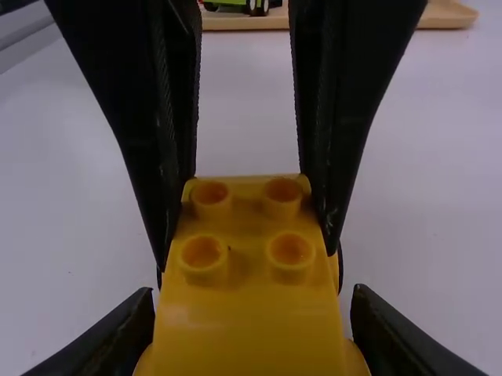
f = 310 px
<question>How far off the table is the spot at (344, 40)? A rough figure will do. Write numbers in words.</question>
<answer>nine centimetres</answer>
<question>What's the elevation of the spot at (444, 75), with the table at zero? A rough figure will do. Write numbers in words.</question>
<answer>zero centimetres</answer>
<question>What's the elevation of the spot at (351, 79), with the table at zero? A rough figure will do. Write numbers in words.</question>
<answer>eight centimetres</answer>
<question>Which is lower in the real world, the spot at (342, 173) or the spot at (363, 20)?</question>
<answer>the spot at (342, 173)</answer>
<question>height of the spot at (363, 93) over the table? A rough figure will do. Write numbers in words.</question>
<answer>eight centimetres</answer>
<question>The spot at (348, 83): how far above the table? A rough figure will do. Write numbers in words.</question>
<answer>eight centimetres</answer>
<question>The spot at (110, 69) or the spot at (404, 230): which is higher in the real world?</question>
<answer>the spot at (110, 69)</answer>
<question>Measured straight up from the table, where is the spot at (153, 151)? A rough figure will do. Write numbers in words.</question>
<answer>seven centimetres</answer>
